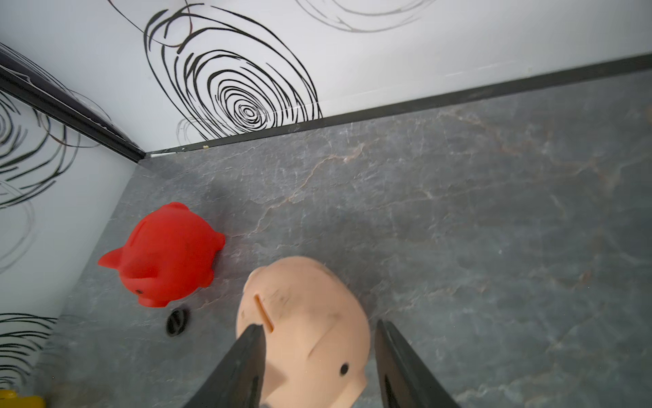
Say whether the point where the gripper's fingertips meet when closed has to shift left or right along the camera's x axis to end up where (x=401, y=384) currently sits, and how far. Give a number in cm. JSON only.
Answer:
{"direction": "right", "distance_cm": 2.0}

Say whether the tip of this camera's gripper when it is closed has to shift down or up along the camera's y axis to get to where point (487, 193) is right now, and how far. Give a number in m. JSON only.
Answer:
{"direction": "up", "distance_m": 0.060}

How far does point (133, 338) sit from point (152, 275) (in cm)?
18.4

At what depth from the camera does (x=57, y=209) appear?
0.518 meters

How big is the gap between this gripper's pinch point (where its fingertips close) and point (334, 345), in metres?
0.066

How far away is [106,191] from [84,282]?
0.217 m

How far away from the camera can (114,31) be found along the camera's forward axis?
0.353 m

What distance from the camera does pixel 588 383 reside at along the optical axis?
15.5 cm

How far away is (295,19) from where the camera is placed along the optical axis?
281mm

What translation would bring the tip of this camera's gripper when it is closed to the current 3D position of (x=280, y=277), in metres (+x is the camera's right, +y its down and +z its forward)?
(-0.036, 0.004, 0.085)

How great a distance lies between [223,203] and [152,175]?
0.283 m

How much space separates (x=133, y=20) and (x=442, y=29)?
418 mm

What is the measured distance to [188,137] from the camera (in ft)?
1.796

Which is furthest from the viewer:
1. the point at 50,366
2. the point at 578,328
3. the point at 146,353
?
the point at 50,366

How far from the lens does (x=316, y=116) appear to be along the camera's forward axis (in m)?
0.403

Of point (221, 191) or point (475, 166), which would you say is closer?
point (475, 166)

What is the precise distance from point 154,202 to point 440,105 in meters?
0.559

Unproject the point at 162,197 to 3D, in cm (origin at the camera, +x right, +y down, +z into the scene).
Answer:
(-33.3, -1.2, 48.5)

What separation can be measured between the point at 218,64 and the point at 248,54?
0.208ft

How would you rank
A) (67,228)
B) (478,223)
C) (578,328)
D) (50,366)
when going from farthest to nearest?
1. (67,228)
2. (50,366)
3. (478,223)
4. (578,328)

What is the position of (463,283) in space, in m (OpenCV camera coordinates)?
(0.130, 0.067, 0.206)

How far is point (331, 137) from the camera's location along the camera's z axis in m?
0.344

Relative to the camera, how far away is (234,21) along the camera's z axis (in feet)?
0.986

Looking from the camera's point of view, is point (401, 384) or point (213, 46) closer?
point (401, 384)

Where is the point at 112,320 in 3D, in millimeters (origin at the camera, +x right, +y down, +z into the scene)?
(-360, 191, 397)

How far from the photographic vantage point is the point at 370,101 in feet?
1.158

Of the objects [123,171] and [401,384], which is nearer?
[401,384]
